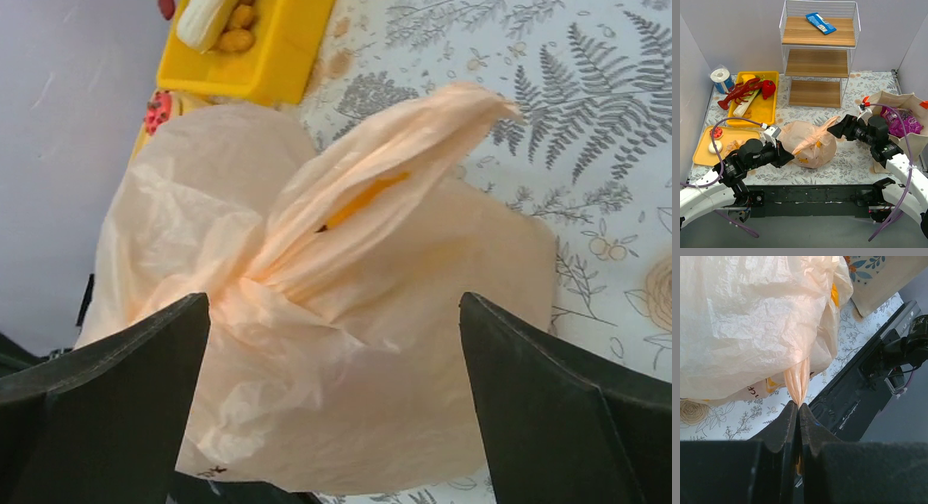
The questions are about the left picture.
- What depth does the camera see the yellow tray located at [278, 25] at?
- 16.1 inches
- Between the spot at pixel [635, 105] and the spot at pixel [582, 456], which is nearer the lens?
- the spot at pixel [582, 456]
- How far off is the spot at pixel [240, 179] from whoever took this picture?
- 8.3 inches
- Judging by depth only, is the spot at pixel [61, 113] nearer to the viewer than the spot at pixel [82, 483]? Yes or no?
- no
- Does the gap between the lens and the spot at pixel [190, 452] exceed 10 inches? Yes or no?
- no
